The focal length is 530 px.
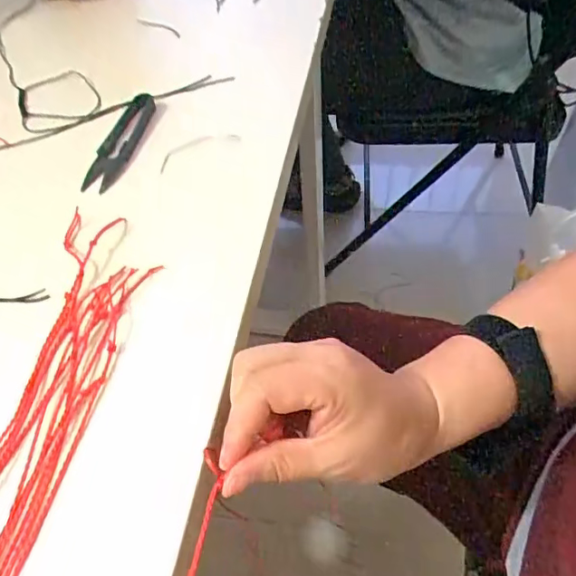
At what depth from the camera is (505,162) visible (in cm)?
130.9

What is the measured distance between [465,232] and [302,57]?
919 millimetres

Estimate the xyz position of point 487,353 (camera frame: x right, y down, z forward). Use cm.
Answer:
(11.3, 3.7, 30.0)

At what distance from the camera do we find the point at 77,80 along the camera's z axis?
459 millimetres

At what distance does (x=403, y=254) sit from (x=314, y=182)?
0.494 meters

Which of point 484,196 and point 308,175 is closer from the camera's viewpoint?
point 308,175

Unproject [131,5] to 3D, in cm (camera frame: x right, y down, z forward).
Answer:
(-18.5, -33.5, 62.7)

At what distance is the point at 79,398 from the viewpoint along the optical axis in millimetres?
274

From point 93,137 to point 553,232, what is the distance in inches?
29.95

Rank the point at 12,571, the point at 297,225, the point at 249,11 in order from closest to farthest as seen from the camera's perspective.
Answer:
the point at 12,571 → the point at 249,11 → the point at 297,225

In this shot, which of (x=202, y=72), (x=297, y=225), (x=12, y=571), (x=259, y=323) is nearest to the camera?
(x=12, y=571)

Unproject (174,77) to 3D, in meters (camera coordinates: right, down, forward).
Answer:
(-0.146, -0.271, 0.681)

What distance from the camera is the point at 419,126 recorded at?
0.919 m

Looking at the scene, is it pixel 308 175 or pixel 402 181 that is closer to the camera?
pixel 308 175

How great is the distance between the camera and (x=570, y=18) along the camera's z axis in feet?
2.603

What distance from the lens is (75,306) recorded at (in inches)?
12.19

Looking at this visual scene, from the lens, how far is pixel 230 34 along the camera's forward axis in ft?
1.895

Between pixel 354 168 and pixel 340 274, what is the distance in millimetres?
304

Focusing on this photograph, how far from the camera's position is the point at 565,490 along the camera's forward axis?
31.1cm

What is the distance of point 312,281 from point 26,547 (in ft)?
3.207

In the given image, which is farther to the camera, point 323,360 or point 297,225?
point 297,225

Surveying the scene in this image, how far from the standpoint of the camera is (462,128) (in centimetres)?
94.3

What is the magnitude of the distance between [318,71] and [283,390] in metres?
0.577
